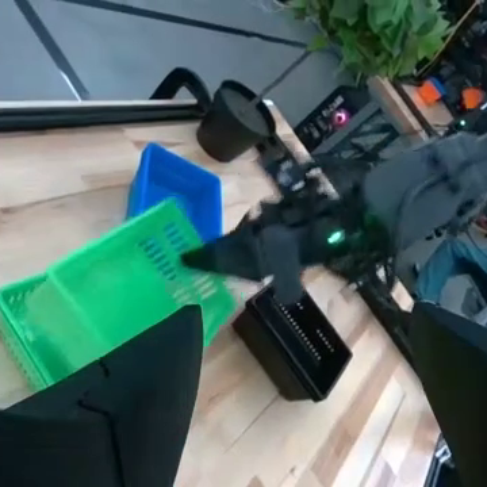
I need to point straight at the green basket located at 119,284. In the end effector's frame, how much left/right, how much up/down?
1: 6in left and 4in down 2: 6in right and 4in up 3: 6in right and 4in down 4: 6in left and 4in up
1: 6in left and 4in down
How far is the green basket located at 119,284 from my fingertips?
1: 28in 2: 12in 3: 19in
2: 12in
